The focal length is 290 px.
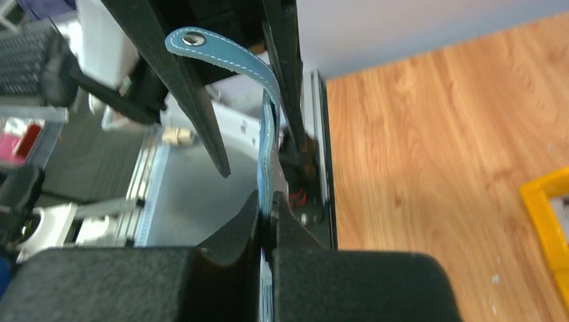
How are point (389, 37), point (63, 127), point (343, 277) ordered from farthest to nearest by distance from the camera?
point (63, 127) → point (389, 37) → point (343, 277)

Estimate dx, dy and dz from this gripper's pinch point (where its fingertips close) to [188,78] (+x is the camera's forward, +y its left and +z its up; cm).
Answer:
(0.4, 4.4, 6.2)

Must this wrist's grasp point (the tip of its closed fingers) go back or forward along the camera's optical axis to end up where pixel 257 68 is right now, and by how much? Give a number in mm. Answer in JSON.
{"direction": "back", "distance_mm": 31}

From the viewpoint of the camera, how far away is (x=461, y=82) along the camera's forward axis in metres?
0.574

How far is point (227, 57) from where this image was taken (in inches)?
4.43

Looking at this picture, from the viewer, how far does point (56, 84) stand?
1.495 feet

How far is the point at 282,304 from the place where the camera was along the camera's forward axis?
30mm

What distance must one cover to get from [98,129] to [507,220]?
10.524ft

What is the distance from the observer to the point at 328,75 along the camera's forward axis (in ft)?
2.517

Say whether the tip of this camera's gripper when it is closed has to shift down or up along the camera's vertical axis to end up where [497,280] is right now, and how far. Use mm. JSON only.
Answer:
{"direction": "down", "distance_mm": 153}

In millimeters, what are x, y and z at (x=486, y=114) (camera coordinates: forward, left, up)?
(523, -374, 82)

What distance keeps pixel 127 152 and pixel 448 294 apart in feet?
8.837

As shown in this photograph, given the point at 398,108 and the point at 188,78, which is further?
the point at 398,108

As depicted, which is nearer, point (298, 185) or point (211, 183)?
point (298, 185)

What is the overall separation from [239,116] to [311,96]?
292 mm

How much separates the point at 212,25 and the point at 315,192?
0.449 meters

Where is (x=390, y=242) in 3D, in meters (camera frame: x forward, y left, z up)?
(0.487, -0.183, -0.141)

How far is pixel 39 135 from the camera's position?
292.1cm

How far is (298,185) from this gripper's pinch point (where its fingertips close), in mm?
418

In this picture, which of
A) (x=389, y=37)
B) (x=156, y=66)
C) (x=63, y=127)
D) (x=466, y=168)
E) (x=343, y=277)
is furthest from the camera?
(x=63, y=127)

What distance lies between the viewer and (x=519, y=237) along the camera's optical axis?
1.373 feet

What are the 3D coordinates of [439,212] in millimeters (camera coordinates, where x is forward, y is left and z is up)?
(477, -263, -89)

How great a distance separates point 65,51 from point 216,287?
601mm

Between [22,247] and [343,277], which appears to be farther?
[22,247]

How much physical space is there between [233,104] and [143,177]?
0.337m

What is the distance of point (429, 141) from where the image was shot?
0.543 meters

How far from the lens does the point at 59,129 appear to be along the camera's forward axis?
3.073 m
